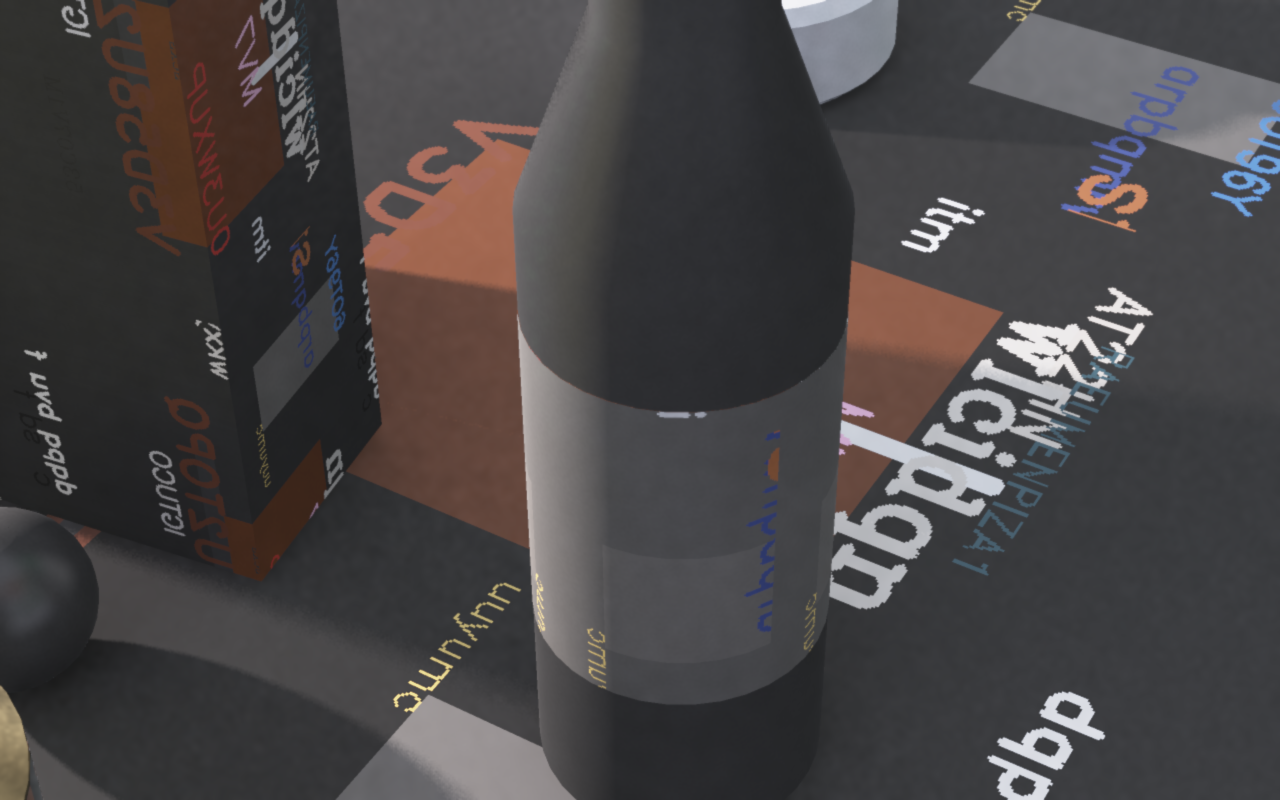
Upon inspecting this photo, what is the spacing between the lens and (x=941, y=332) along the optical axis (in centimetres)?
59.3

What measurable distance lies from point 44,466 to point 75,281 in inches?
2.50

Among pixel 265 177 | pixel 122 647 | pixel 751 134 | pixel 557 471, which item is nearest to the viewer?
pixel 751 134

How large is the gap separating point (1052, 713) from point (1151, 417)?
103 mm

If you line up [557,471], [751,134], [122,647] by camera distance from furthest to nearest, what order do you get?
[122,647], [557,471], [751,134]

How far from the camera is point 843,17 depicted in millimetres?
653

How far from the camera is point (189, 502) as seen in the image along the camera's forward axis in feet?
1.70

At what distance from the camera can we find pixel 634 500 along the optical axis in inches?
16.18

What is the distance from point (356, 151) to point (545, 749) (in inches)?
9.17

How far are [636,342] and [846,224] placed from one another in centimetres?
4.2

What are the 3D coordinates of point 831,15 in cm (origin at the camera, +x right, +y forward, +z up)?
(5.4, 65.1, 10.9)

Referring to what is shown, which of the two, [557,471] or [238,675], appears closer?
[557,471]

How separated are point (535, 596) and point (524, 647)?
2.23 inches

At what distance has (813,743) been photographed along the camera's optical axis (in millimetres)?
481

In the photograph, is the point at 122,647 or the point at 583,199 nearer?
the point at 583,199

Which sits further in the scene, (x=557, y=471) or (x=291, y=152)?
(x=291, y=152)

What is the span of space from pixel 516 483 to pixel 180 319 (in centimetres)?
10.4

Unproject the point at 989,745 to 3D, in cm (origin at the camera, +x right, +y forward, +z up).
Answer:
(7.4, 48.8, -7.3)

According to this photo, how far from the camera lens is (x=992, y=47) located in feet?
2.29

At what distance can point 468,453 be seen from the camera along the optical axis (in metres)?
0.56

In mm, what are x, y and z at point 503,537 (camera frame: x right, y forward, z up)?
(-32, 537, -32)

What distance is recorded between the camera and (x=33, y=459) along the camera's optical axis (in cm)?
53.2

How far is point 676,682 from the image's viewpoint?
0.44 m
